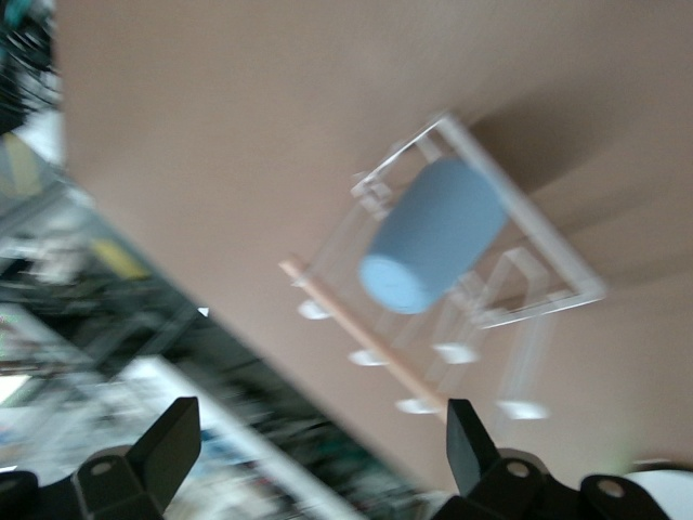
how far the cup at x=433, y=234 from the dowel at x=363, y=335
The estimated distance from the dowel at x=363, y=335 to the cup at x=433, y=234 is 9.4cm.
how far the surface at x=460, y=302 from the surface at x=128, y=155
The estimated distance from the surface at x=128, y=155 to the surface at x=460, y=302 is 54.9cm.
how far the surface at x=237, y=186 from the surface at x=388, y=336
The estimated distance from the surface at x=388, y=336 to the surface at x=237, y=186 is 31.2cm.
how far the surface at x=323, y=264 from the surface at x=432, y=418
The estimated distance from the surface at x=432, y=418 to the surface at x=323, y=264 is 38.5cm.
